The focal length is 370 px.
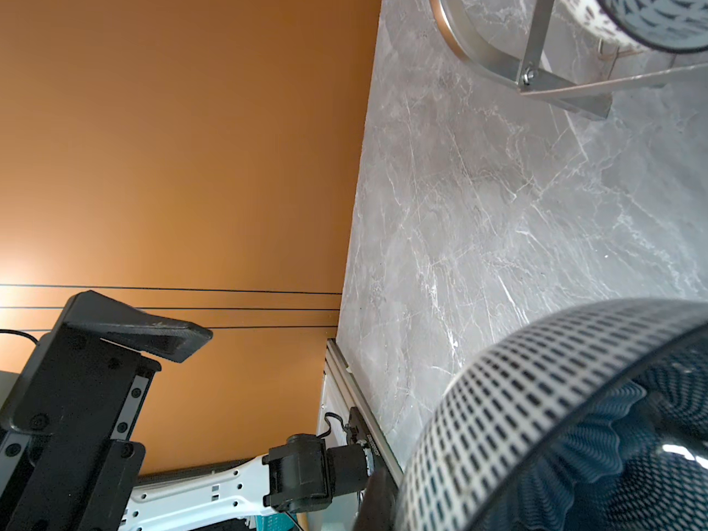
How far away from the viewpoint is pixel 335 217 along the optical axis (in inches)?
30.41

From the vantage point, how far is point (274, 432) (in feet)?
2.848

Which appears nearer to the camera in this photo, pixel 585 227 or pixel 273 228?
pixel 585 227

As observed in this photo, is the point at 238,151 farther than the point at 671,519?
Yes

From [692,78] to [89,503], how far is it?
1.279 ft

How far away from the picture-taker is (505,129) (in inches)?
12.59

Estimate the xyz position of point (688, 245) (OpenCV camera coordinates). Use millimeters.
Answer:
(179, -10, 173)

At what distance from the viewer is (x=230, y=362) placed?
0.794 m

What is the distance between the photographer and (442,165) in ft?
1.376

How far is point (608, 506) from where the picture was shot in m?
0.107

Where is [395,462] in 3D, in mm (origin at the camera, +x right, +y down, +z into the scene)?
(60, 256, 503)

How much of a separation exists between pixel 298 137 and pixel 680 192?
62.9 cm

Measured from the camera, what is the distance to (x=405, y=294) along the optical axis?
489 mm

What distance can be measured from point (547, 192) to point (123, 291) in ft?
2.306

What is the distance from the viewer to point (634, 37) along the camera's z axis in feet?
0.390

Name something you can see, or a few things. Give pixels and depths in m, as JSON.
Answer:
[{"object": "dash-patterned bowl", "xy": [520, 404], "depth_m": 0.055}]

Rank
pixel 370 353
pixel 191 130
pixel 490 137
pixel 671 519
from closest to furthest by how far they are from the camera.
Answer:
pixel 671 519 < pixel 490 137 < pixel 370 353 < pixel 191 130

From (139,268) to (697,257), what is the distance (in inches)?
29.98
